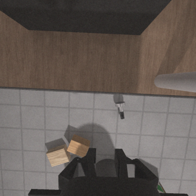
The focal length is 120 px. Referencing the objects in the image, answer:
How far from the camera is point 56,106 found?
24.5cm

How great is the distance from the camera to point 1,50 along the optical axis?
81.8 centimetres

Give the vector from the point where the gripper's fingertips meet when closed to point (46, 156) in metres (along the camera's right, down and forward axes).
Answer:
(-0.123, 0.050, 0.099)

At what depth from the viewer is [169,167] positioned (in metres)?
0.262

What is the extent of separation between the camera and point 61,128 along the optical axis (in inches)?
9.92

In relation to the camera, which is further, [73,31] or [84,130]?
[73,31]

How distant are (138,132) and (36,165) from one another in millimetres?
232

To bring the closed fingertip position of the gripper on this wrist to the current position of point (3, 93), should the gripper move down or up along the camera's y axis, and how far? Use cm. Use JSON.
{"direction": "up", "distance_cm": 8.7}

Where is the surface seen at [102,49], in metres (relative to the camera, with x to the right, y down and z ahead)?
(0.029, -0.324, 0.807)

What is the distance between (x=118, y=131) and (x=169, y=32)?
0.843m

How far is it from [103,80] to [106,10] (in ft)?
1.331

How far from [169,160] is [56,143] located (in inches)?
9.61

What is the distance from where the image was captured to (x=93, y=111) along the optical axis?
0.806 ft

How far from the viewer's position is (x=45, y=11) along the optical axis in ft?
1.834

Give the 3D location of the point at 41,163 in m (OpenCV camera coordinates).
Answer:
(-0.125, 0.143, 0.265)

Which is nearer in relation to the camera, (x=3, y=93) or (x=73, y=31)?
(x=3, y=93)

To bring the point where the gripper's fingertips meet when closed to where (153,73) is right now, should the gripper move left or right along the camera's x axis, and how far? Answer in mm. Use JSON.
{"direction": "right", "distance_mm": 369}

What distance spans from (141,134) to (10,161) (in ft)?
0.953

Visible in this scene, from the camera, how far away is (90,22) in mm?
647

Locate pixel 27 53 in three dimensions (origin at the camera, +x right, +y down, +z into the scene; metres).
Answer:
(-0.476, -0.298, 0.819)

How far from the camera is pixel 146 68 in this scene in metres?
0.821

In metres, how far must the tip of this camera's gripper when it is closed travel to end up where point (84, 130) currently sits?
0.097

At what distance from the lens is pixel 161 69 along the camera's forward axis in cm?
82.0

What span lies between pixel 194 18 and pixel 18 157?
3.714ft
